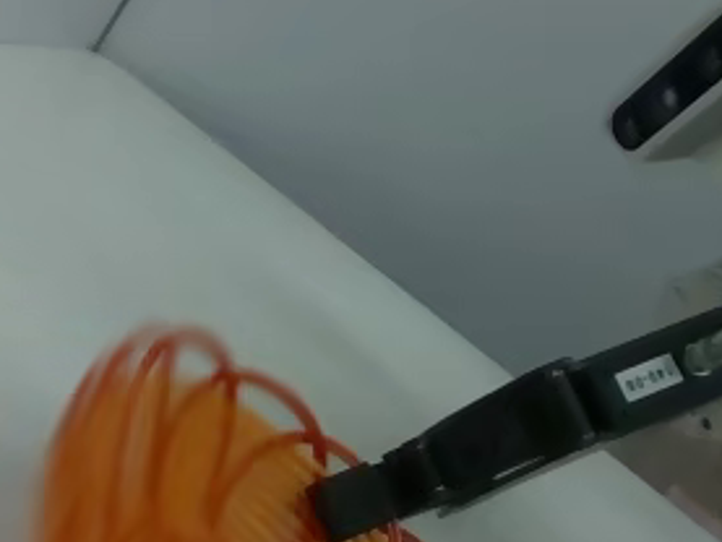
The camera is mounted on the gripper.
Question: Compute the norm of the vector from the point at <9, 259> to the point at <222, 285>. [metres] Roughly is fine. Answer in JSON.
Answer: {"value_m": 0.13}

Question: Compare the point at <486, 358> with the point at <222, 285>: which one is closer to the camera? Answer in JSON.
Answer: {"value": "point at <222, 285>"}

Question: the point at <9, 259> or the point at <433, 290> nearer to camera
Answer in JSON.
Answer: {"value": "point at <9, 259>"}

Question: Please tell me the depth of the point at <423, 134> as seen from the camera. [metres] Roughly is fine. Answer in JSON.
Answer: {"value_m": 0.84}

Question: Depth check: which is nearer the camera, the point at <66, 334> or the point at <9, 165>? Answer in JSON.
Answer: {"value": "point at <66, 334>"}

